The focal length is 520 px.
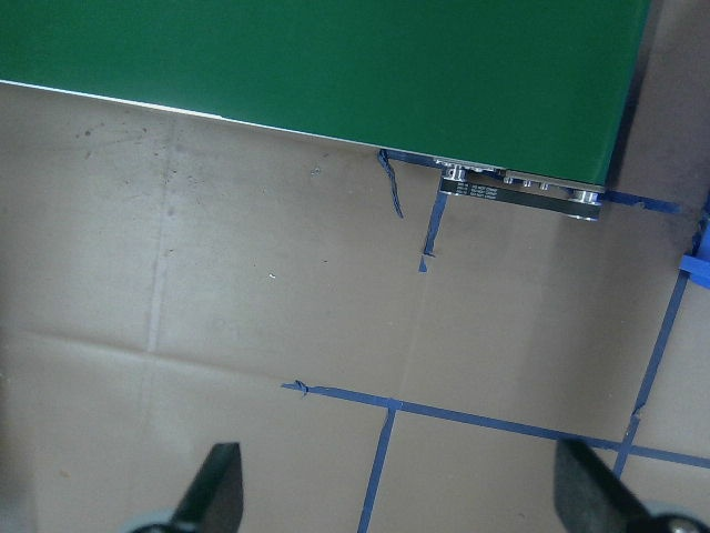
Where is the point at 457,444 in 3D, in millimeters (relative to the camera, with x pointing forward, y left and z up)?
(520, -101, -179)

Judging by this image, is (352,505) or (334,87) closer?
(334,87)

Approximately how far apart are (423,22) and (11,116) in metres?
0.378

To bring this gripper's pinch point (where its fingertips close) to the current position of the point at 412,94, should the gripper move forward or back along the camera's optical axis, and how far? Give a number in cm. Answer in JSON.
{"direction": "forward", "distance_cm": 22.9}

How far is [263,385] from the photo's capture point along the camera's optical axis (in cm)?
51.4

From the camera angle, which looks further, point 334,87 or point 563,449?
point 334,87

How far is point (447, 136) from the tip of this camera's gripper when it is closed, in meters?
0.287

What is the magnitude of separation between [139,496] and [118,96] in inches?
15.93

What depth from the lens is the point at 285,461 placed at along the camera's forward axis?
53.0 centimetres

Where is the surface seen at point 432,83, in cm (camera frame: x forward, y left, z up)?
(38.8, -5.6, 13.7)

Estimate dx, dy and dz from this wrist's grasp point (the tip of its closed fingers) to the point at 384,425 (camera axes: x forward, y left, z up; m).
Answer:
(0.358, -0.015, -0.102)

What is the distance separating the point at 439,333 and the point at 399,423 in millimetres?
102

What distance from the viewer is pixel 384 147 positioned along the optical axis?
1.302 ft

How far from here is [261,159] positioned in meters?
0.471

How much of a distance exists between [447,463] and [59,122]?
0.495 metres

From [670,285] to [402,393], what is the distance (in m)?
0.273

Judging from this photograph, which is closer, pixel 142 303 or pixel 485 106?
pixel 485 106

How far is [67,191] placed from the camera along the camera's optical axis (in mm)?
482

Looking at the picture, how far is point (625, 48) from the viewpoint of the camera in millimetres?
379

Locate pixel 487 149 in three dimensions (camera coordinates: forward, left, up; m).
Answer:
(0.394, -0.099, 0.089)

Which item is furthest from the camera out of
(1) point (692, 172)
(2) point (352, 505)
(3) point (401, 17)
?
(2) point (352, 505)

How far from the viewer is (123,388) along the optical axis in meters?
0.519

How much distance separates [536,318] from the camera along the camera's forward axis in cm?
49.2

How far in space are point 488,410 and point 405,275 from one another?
16.0 centimetres

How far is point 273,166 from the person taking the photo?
47.2 centimetres

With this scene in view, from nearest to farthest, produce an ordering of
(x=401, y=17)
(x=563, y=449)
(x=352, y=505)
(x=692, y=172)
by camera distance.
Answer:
(x=563, y=449) < (x=401, y=17) < (x=692, y=172) < (x=352, y=505)

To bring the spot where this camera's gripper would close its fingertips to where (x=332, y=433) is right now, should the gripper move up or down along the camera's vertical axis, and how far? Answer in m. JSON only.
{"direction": "down", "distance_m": 0.111}
